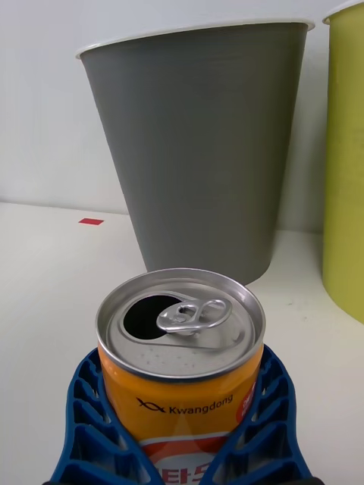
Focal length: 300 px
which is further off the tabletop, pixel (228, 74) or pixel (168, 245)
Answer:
Pixel (228, 74) is higher.
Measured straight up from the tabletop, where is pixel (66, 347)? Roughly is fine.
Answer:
It's 0.00 meters up.
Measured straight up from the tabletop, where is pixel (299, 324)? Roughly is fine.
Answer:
Its height is 0.00 meters.
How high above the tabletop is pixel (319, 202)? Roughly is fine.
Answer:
Its height is 0.04 meters.
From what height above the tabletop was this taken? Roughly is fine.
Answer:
The camera is at 0.20 meters.
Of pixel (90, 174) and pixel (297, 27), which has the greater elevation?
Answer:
Pixel (297, 27) is higher.
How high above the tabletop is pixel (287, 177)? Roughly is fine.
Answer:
It's 0.08 meters up.
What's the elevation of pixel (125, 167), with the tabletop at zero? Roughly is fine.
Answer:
Its height is 0.14 meters.
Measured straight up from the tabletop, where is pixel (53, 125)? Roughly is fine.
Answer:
It's 0.15 meters up.
